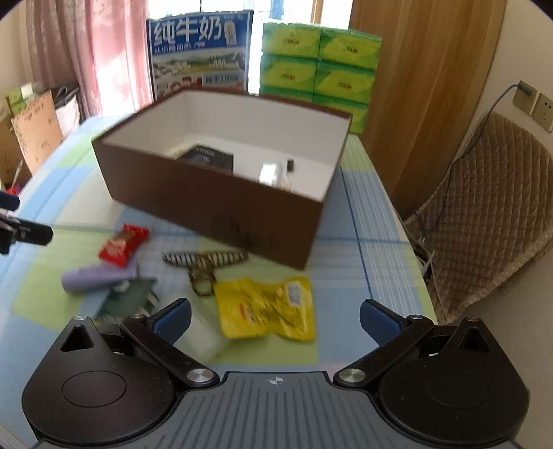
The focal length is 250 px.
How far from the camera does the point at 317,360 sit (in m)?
0.250

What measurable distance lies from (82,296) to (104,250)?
0.071 metres

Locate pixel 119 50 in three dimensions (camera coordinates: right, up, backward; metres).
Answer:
(-0.928, 1.117, -1.012)

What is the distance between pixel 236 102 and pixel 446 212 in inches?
28.77

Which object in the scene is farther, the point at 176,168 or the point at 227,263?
the point at 227,263

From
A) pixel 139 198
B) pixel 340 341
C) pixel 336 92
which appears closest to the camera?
pixel 340 341

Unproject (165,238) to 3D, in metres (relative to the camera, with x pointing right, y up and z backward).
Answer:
(-0.156, 0.001, -0.342)

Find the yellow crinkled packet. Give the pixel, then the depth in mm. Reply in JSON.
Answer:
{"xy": [265, 309], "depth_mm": 264}

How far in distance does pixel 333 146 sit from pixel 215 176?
0.879 feet

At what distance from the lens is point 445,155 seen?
2.484 ft

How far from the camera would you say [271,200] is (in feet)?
0.827

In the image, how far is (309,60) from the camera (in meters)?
0.474

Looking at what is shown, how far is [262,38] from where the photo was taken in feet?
1.488

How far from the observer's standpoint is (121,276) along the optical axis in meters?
0.276

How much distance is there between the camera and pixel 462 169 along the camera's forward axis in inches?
25.36

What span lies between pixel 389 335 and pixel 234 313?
0.179 meters

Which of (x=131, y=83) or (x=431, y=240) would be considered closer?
(x=431, y=240)

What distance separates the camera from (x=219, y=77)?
1.623ft
